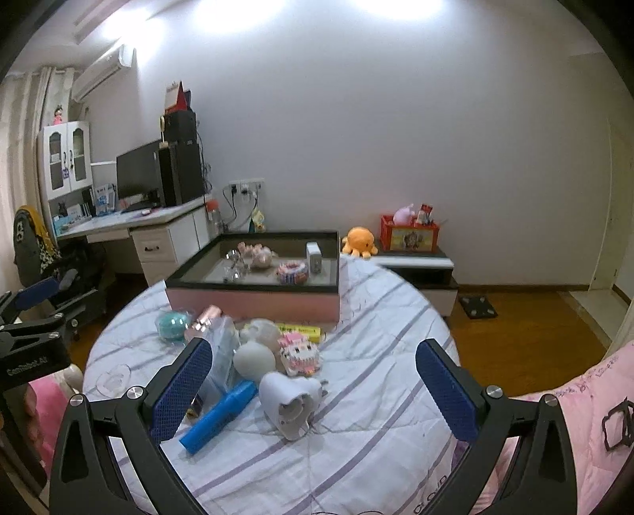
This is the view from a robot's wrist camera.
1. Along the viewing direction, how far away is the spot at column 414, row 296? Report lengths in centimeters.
~38.4 cm.
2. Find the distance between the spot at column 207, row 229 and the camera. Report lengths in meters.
~1.452 m.
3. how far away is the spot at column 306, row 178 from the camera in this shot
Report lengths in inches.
~55.5 in.
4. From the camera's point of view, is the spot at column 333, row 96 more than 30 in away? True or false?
True.
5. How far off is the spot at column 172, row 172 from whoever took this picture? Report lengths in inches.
~44.3 in.
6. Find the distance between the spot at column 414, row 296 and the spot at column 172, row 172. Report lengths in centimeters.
~134.2 cm.
